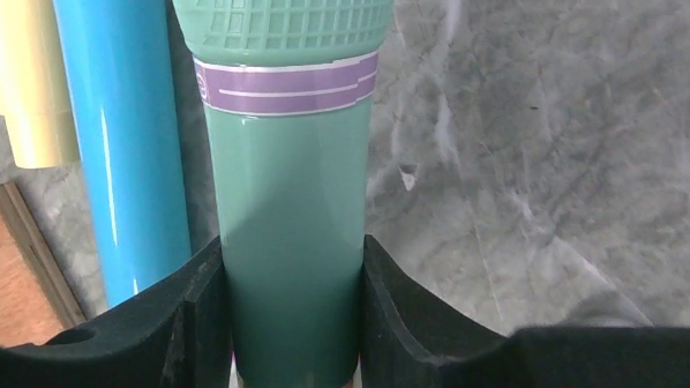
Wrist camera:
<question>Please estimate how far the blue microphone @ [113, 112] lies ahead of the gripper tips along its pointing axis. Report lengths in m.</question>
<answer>0.037</answer>
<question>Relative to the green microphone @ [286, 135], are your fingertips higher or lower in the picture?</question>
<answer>lower</answer>
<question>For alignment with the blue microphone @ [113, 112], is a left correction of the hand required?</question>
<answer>yes</answer>
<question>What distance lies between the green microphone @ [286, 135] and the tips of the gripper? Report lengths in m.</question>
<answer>0.063</answer>
